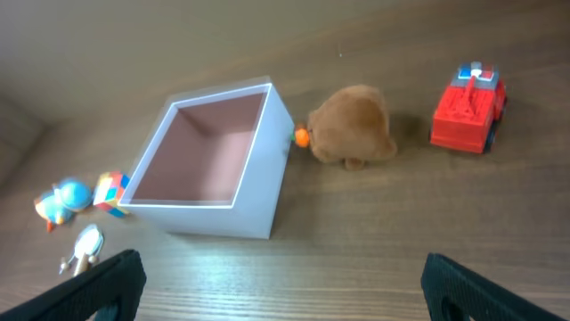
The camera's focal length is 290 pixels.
Input: To move the red toy fire truck toward the middle of the image, do I slide it right or left?
A: right B: left
Output: B
Input: To slide the red toy fire truck toward the brown teddy bear, which way do I push it, left or right, from the camera's view?
A: left B: right
Output: A
